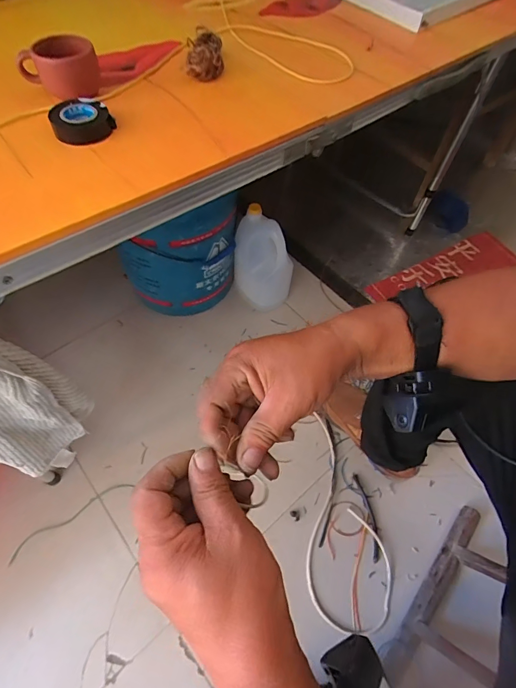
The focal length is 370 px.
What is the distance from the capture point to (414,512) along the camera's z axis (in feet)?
2.37

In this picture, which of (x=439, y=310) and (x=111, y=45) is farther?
(x=111, y=45)

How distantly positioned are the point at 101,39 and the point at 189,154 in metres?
0.35

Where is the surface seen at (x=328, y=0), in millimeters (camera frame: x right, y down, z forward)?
(99, -481, 515)

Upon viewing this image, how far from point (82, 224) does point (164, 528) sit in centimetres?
26.4

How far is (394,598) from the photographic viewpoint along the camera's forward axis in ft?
2.10

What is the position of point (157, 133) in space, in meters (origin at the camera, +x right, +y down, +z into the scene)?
(-0.111, -0.232, 0.405)

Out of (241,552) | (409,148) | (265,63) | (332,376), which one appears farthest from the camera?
(409,148)

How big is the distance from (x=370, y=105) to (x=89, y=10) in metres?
0.42

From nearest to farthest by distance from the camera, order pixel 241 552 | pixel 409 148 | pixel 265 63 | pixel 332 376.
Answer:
pixel 241 552, pixel 332 376, pixel 265 63, pixel 409 148

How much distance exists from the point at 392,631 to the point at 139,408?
2.006ft

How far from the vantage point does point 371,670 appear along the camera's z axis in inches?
9.22

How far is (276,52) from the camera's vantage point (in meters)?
0.50

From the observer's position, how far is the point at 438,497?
73.4 centimetres

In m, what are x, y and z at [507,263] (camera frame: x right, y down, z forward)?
(0.701, -0.226, 1.033)

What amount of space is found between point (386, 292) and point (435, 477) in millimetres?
470

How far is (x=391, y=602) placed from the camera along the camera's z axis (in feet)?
2.09

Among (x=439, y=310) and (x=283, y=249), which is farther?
(x=283, y=249)

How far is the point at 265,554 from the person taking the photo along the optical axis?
22.2cm

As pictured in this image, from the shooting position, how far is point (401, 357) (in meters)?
0.30

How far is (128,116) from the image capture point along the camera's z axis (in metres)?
0.41

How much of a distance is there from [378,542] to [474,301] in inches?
22.46

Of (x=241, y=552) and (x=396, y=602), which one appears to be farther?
(x=396, y=602)
